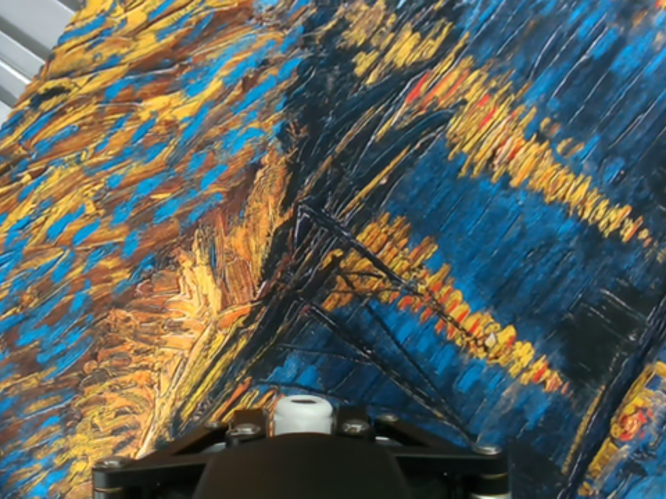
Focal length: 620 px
How far does the spot at (447,108) lie from the point of view of this shot (cm)? Tell me briefly.
Answer:
Close to 43.3 cm.
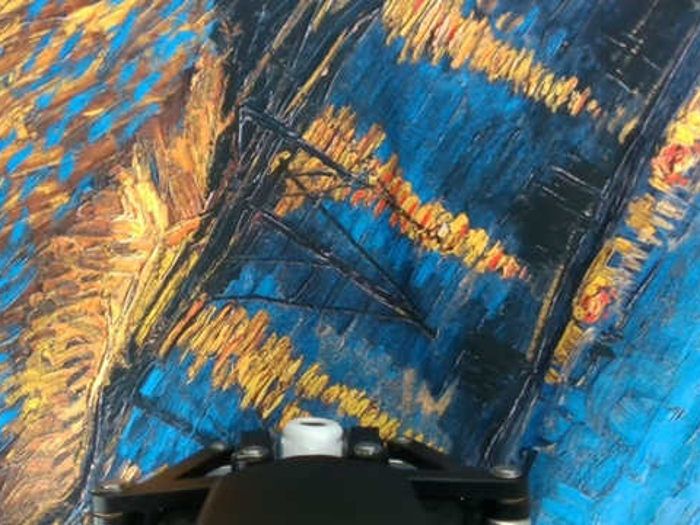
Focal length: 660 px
How far does the spot at (643,299) lie from the point of view of this shot (cm)? Tell me briefly.
Answer:
Close to 39.5 cm.
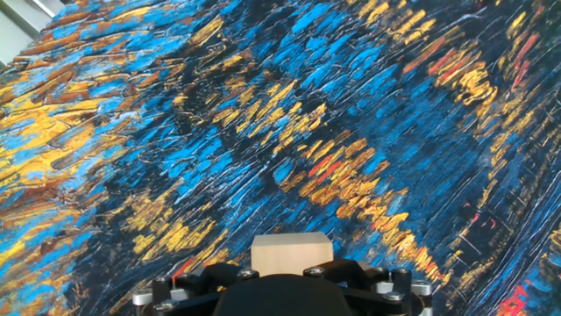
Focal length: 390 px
How far does the spot at (249,240) lie from the point of view of this shot (cm)? Tell me briefly.
Answer:
Close to 34.5 cm.
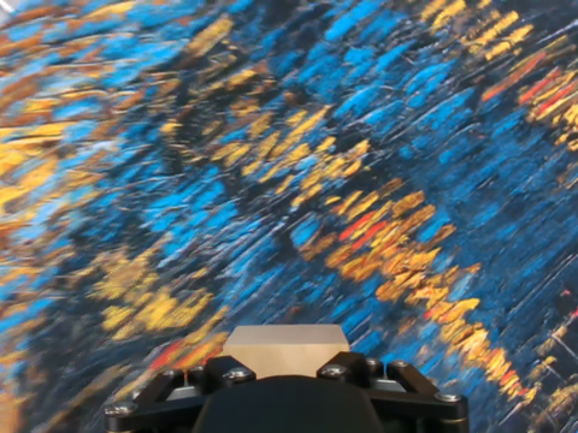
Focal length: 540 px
How far does the spot at (296,173) lie from the point of view of this shot (cm)? Tell me briefly.
Answer:
Close to 34.9 cm.
